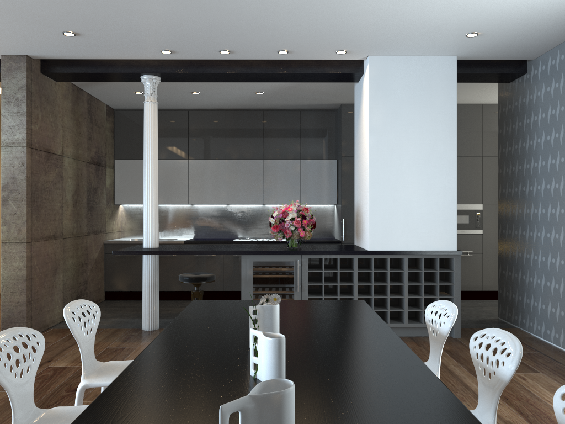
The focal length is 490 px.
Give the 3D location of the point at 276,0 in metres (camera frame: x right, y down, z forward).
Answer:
(-0.05, -1.65, 3.83)

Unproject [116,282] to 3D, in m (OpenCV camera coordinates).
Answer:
(-2.52, 1.07, 7.41)

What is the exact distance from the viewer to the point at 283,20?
13.9ft

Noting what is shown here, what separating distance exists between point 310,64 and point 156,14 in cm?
192

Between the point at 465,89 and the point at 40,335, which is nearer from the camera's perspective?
the point at 40,335

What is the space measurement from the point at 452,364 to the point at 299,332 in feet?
7.94

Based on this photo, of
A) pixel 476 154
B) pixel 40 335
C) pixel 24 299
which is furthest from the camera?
pixel 476 154

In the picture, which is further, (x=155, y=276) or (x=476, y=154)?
(x=476, y=154)

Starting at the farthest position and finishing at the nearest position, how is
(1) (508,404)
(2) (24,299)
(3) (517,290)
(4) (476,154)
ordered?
(4) (476,154) > (3) (517,290) > (2) (24,299) > (1) (508,404)

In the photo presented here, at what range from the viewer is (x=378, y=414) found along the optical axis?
148cm

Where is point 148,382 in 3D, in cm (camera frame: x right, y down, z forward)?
(-48, 61, 176)

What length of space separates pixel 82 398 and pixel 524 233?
4836 millimetres

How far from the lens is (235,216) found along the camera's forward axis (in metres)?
8.21

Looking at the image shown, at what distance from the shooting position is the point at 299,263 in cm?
521

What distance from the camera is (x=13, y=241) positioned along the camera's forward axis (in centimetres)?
514

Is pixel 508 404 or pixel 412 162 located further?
pixel 412 162

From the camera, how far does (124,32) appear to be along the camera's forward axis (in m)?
4.51

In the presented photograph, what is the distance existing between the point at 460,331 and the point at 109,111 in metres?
5.93

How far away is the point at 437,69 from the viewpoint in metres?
5.18

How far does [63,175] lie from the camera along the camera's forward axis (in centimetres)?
601

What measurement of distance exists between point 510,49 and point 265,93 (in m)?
3.13

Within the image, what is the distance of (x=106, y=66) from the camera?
5.44m

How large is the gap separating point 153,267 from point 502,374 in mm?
4328
